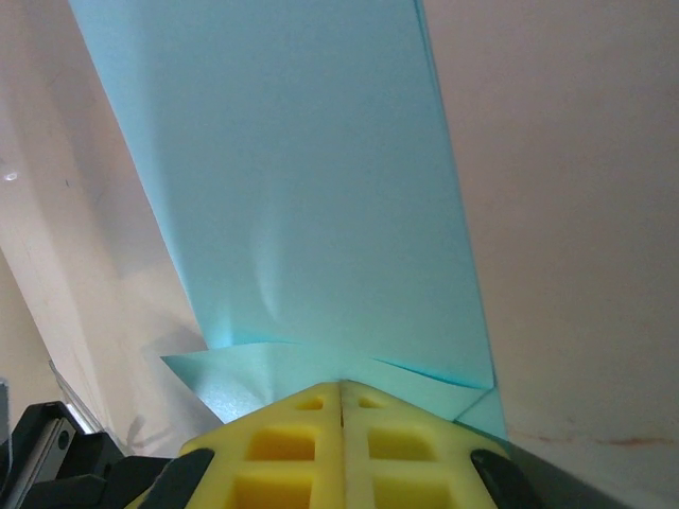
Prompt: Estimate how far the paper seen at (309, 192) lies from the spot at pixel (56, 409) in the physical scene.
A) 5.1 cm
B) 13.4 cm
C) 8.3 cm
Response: B) 13.4 cm

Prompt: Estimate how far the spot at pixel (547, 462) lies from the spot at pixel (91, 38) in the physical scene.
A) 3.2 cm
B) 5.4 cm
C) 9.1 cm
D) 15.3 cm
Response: D) 15.3 cm

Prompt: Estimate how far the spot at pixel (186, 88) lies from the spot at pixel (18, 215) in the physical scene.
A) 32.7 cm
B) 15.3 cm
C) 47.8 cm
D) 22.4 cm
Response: A) 32.7 cm

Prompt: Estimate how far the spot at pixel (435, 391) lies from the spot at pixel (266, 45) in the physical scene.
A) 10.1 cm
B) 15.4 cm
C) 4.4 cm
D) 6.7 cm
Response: D) 6.7 cm

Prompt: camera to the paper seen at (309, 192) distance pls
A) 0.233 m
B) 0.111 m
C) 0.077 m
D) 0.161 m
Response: C) 0.077 m

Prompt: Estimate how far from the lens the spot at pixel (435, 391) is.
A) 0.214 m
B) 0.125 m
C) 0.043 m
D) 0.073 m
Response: D) 0.073 m

